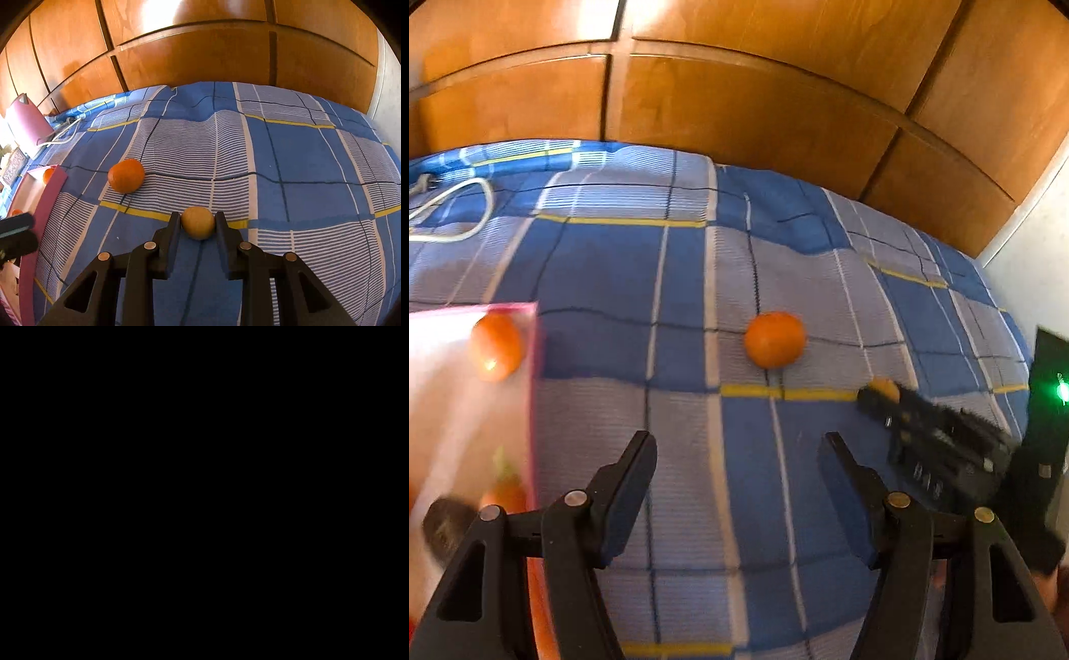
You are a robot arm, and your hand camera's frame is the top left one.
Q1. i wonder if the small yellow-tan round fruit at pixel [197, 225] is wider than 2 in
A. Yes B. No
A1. B.

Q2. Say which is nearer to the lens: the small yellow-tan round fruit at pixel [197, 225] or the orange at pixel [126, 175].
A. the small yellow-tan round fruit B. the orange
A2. A.

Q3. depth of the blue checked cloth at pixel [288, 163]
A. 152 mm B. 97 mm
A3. A.

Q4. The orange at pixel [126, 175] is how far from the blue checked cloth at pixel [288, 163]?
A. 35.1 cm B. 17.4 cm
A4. B.

